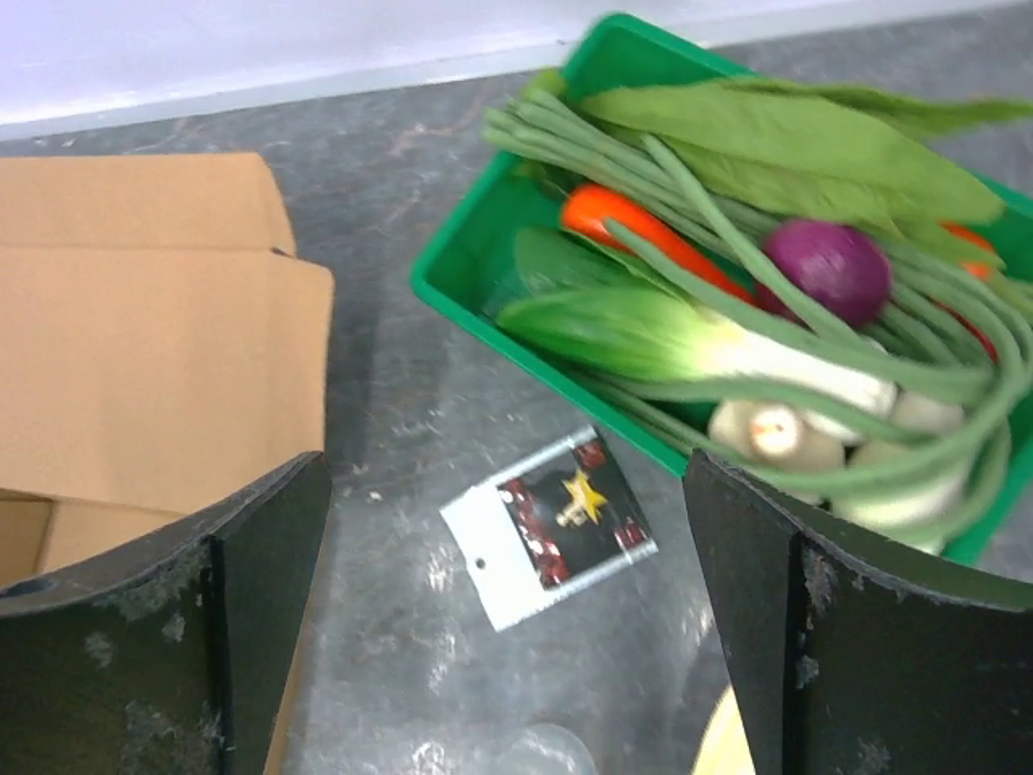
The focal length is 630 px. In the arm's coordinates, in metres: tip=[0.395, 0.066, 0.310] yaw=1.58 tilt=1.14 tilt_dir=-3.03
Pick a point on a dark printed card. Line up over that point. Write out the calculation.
Dark printed card: at (572, 507)
Where the gripper would land: (609, 519)
Gap right in the image ≈ -0.025 m
Gap up in the image ≈ 0.008 m
Image right, in the arm's axes = (cos(yaw), sin(yaw)) = (cos(1.58), sin(1.58)) = (-0.009, 1.000)
Image up, in the arm's axes = (-sin(yaw), cos(yaw)) = (-1.000, -0.009)
Move = gap right * image right + gap up * image up = -0.025 * (-0.009, 1.000) + 0.008 * (-1.000, -0.009) = (-0.008, -0.025) m
Goal = tip + move = (0.395, 0.066) + (-0.008, -0.025) = (0.387, 0.041) m
Length of the move = sqrt((-0.008)^2 + (-0.025)^2) = 0.026 m
Lined up to begin with (within 0.02 m)? 0.026 >= 0.02, so no
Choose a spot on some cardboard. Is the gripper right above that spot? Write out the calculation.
Cardboard: at (163, 330)
Where the gripper would land: (609, 519)
Gap right in the image ≈ -0.290 m
Gap up in the image ≈ 0.131 m
Image right, in the arm's axes = (cos(yaw), sin(yaw)) = (cos(1.58), sin(1.58)) = (-0.009, 1.000)
Image up, in the arm's axes = (-sin(yaw), cos(yaw)) = (-1.000, -0.009)
Move = gap right * image right + gap up * image up = -0.290 * (-0.009, 1.000) + 0.131 * (-1.000, -0.009) = (-0.128, -0.291) m
Goal = tip + move = (0.395, 0.066) + (-0.128, -0.291) = (0.267, -0.225) m
Length of the move = sqrt((-0.128)^2 + (-0.291)^2) = 0.318 m
Lined up (within 0.02 m)? 0.318 >= 0.02, so no
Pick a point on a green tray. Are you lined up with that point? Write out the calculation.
Green tray: at (464, 275)
Where the gripper would land: (609, 519)
Gap right in the image ≈ -0.096 m
Gap up in the image ≈ 0.179 m
Image right, in the arm's axes = (cos(yaw), sin(yaw)) = (cos(1.58), sin(1.58)) = (-0.009, 1.000)
Image up, in the arm's axes = (-sin(yaw), cos(yaw)) = (-1.000, -0.009)
Move = gap right * image right + gap up * image up = -0.096 * (-0.009, 1.000) + 0.179 * (-1.000, -0.009) = (-0.178, -0.098) m
Goal = tip + move = (0.395, 0.066) + (-0.178, -0.098) = (0.217, -0.032) m
Length of the move = sqrt((-0.178)^2 + (-0.098)^2) = 0.203 m
Lined up (within 0.02 m)? 0.203 >= 0.02, so no
